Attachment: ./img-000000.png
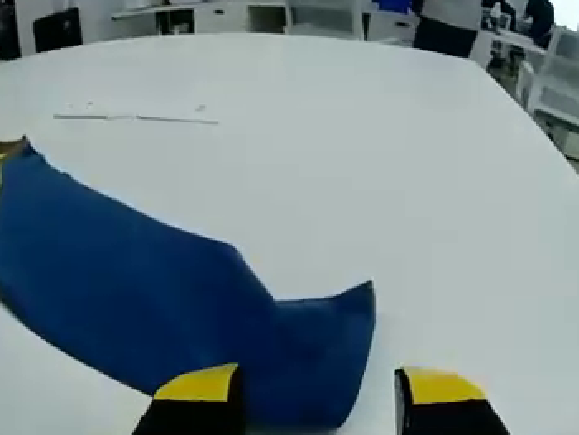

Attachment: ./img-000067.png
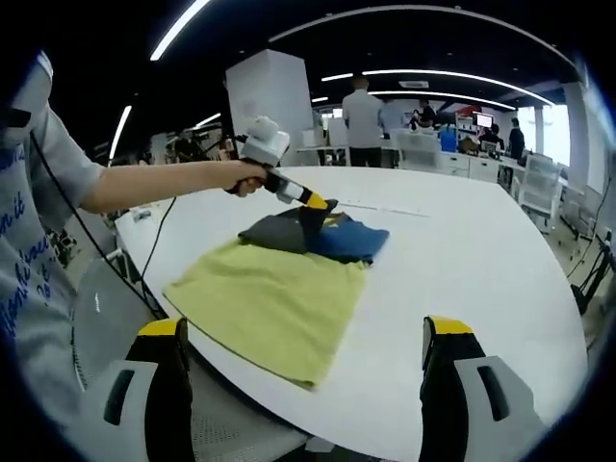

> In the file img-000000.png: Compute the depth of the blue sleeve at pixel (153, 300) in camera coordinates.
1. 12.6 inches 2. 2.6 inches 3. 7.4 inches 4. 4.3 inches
3
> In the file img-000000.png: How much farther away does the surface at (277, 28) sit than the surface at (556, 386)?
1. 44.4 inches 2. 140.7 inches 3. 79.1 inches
3
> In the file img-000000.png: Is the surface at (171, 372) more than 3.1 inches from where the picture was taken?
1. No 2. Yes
2
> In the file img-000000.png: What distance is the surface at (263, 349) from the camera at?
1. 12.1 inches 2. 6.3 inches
2
